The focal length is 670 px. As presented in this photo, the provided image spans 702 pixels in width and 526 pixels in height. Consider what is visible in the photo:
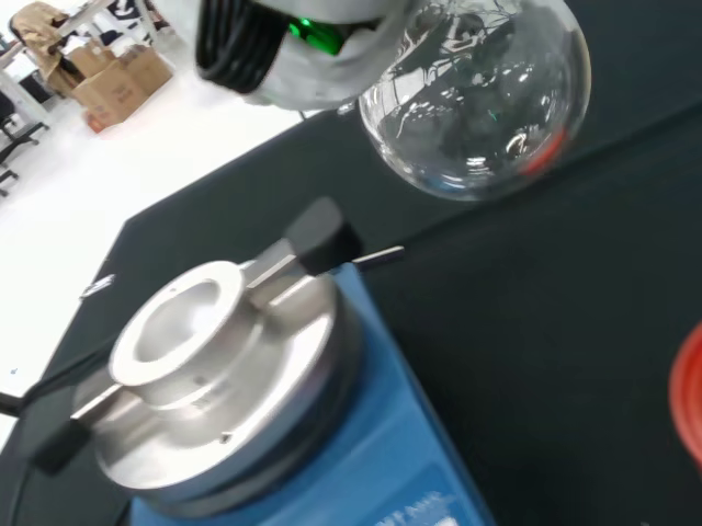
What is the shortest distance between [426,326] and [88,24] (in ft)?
21.418

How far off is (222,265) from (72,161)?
5322mm

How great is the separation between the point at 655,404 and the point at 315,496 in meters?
0.151

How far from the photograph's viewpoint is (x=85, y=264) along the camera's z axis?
10.986ft

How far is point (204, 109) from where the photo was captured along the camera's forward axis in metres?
4.273

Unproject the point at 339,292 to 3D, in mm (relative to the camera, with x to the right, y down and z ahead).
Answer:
(-7, 14, 328)

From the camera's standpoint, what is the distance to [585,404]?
0.310m

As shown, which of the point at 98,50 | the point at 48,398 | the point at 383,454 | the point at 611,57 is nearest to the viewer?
the point at 383,454

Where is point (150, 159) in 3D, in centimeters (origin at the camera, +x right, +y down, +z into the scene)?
(-123.3, -63.7, 408.6)

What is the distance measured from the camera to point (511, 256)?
1.351 ft

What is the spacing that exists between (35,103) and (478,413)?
7.016 meters

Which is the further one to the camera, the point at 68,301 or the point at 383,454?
the point at 68,301

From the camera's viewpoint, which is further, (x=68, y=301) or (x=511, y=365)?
(x=68, y=301)

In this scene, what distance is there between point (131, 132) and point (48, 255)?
1.413m

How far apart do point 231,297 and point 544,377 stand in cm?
15.8

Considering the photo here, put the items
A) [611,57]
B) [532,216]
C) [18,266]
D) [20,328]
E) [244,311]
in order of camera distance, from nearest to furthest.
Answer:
[244,311]
[532,216]
[611,57]
[20,328]
[18,266]

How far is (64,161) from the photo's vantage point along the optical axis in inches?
210.60

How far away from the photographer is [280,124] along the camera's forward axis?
336.6 cm

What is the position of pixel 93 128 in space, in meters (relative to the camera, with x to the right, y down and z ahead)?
(-2.153, -1.123, 5.589)

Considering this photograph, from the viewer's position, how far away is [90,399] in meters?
0.323

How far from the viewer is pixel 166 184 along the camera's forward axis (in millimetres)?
3592

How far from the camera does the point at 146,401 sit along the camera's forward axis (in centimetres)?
31.2

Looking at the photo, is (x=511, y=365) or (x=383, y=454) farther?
(x=511, y=365)
